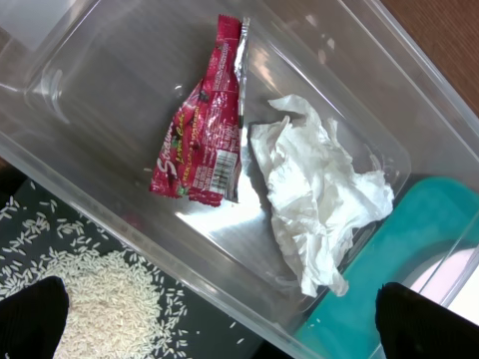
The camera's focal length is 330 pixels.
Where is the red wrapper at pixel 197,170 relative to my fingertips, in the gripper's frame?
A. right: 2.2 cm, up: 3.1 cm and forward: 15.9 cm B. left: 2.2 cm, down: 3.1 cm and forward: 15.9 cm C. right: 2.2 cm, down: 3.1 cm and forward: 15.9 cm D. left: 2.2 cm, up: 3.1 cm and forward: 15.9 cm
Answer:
B
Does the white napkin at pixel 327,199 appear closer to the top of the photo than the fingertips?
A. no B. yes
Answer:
B
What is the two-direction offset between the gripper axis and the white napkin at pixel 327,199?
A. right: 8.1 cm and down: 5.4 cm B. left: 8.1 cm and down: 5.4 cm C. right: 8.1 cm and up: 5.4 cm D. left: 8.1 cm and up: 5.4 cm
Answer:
A
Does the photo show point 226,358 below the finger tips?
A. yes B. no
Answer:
A
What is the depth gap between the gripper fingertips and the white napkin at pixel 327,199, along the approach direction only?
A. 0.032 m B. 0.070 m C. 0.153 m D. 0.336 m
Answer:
C
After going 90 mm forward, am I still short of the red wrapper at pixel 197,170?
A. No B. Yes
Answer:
B
